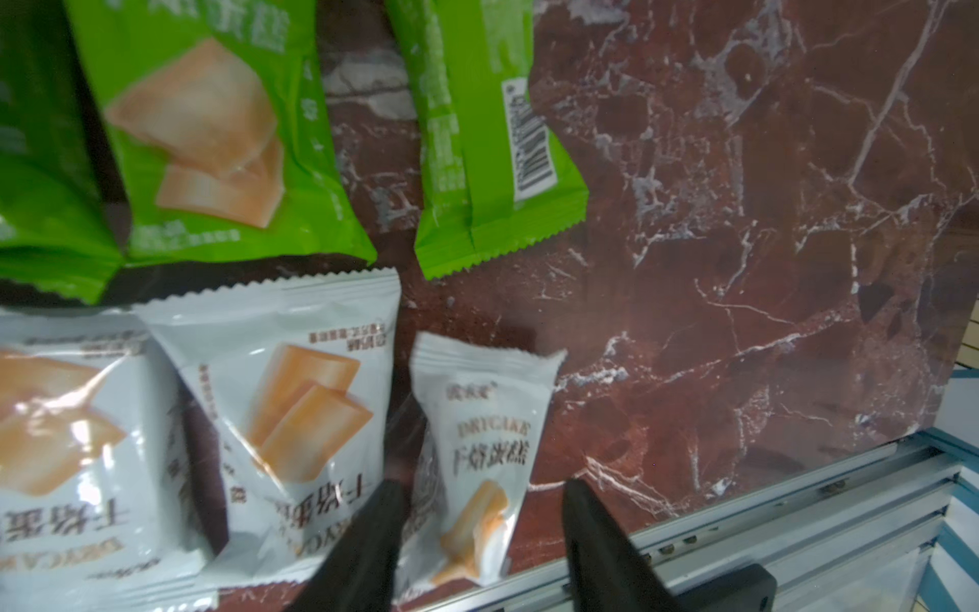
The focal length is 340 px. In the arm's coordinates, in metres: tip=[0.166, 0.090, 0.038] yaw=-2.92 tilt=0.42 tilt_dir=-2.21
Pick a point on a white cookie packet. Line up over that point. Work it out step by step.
White cookie packet: at (103, 544)
Where the gripper would land: (454, 431)
Gap right in the image ≈ -0.092 m
Gap up in the image ≈ -0.003 m
Image right, in the arm's axes = (cos(yaw), sin(yaw)) = (cos(-2.92), sin(-2.92)) = (-0.976, -0.220)
Image up, in the arm's axes = (-sin(yaw), cos(yaw)) = (0.220, -0.976)
Move = gap right · image right + gap up · image up = -0.092 · (-0.976, -0.220) + (-0.003) · (0.220, -0.976) = (0.089, 0.023) m
Target = tip + move = (0.166, 0.090) + (0.089, 0.023) = (0.255, 0.113) m
Distance to move = √(0.089² + 0.023²) = 0.092 m
Lined up already (within 0.02 m)? 0.092 ≥ 0.02, so no
